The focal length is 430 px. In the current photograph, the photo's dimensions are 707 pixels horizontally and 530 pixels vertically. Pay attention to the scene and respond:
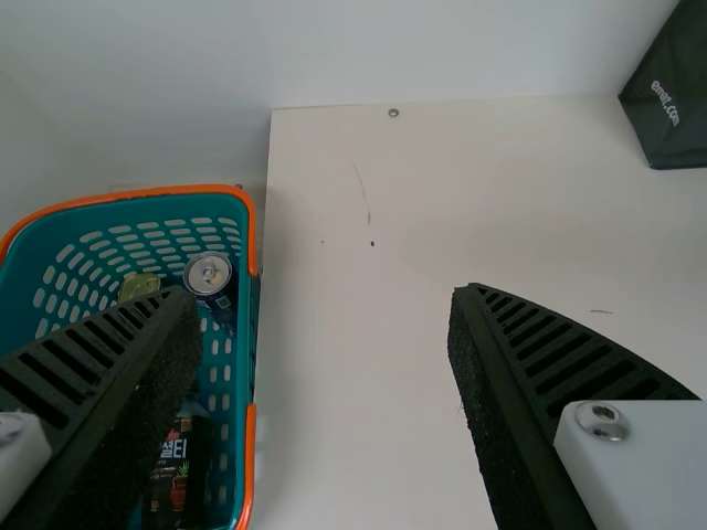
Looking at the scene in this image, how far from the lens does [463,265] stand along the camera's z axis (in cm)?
48.3

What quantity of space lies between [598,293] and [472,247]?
5.57 inches

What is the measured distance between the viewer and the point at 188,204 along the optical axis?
0.502 metres

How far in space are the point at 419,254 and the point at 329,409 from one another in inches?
7.64

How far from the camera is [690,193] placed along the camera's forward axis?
515 mm

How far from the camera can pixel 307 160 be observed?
55.6 centimetres

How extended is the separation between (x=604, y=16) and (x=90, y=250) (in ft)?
2.214

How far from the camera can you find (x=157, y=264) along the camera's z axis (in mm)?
592

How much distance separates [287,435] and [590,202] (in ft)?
1.420

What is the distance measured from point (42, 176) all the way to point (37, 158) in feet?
0.082

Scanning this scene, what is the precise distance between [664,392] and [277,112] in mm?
590

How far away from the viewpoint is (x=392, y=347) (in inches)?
17.50

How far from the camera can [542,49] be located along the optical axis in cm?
52.7

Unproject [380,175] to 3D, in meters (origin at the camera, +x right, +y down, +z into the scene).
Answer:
(0.034, -0.105, 0.542)

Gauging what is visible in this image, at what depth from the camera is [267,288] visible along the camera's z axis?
1.571ft

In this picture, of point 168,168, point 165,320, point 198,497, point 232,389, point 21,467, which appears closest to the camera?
point 21,467

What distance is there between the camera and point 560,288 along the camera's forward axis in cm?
46.7

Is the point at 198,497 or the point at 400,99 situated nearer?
the point at 198,497

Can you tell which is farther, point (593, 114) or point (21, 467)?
point (593, 114)

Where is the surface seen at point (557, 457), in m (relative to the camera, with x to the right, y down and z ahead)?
(0.032, 0.031, 0.067)

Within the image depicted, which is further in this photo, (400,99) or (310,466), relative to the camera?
(400,99)

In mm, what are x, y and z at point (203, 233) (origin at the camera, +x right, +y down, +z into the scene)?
(-191, -32, 548)

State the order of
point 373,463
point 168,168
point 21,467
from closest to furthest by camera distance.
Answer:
point 21,467 < point 373,463 < point 168,168
